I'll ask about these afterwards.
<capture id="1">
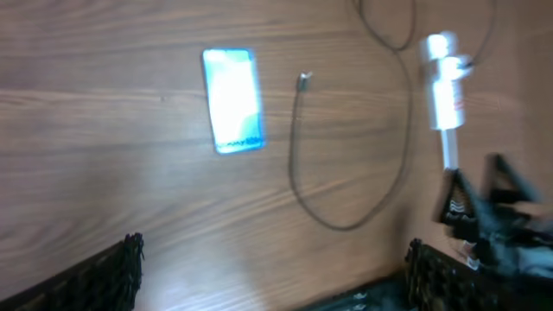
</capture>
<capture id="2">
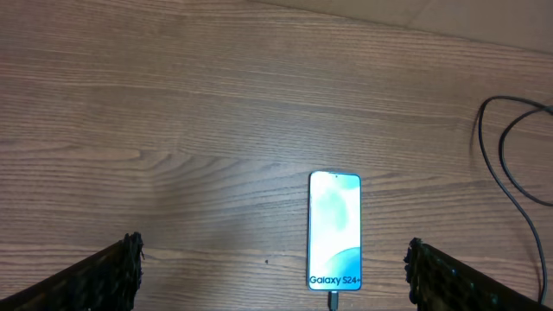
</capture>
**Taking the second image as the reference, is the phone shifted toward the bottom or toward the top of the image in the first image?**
toward the top

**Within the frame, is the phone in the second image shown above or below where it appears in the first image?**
below

